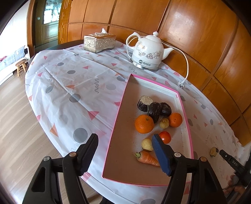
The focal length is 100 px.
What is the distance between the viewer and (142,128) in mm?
185

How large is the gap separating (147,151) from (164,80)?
0.310m

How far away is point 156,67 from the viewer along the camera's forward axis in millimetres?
432

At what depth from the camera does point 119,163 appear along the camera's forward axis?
0.153 metres

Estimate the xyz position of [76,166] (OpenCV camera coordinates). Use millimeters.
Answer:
(-38, 46, 60)

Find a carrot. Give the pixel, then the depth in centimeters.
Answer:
(147,158), 15.1 centimeters

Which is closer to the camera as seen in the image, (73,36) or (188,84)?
(188,84)

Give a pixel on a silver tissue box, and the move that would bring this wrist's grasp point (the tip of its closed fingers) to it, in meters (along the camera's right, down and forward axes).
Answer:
(99,41), offset (-0.130, -0.390, 0.271)

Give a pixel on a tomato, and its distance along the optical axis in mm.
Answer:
(164, 137), 185 mm

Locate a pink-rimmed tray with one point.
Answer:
(118,116)

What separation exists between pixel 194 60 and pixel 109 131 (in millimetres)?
548

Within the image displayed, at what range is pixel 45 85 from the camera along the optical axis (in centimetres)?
22.2

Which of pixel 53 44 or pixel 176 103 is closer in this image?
pixel 176 103

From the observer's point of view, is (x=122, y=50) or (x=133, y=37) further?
(x=122, y=50)

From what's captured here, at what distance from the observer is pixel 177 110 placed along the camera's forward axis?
283 mm

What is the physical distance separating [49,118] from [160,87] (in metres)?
0.354

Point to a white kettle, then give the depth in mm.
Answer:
(147, 52), 361 mm

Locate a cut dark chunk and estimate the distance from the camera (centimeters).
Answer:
[145,103], 23.0 centimeters

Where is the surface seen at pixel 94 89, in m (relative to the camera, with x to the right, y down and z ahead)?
(-0.085, -0.055, 0.259)

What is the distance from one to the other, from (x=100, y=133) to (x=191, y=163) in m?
0.164

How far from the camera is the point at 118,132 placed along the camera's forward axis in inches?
7.56

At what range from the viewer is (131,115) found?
0.749 feet

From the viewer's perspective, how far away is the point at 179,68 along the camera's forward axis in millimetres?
448
